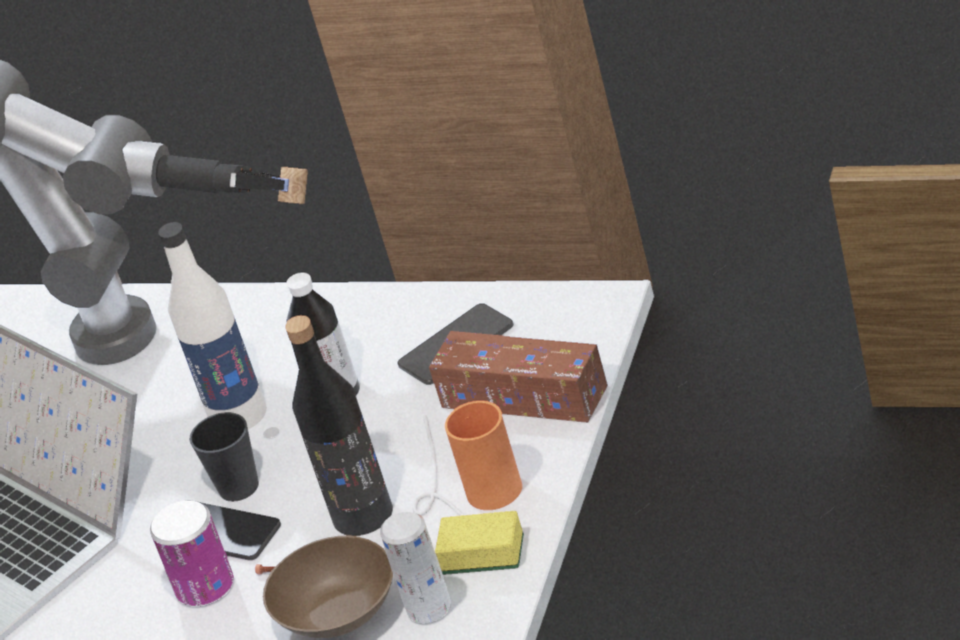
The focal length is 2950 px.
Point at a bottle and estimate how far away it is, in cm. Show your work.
Pixel: (336, 438)
Edges: (301, 435), (362, 414)
Apparent size = √((362 - 301)² + (435 - 414)²) = 65 px
Actual size ≈ 7.6 cm
Depth = focal length · actual size / apparent size = 2950 · 7.6 / 65 = 344.9 cm
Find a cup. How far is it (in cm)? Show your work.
Pixel: (226, 454)
Edges: (214, 414), (233, 501)
Apparent size = √((233 - 214)² + (501 - 414)²) = 89 px
Actual size ≈ 10.9 cm
Depth = focal length · actual size / apparent size = 2950 · 10.9 / 89 = 361.3 cm
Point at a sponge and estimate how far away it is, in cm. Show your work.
Pixel: (479, 542)
Edges: (435, 546), (522, 538)
Apparent size = √((522 - 435)² + (546 - 538)²) = 87 px
Actual size ≈ 10.1 cm
Depth = focal length · actual size / apparent size = 2950 · 10.1 / 87 = 342.5 cm
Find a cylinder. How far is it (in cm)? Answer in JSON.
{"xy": [294, 185], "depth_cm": 365.9}
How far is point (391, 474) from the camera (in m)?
3.604
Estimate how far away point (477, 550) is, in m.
3.409
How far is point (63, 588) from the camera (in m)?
3.574
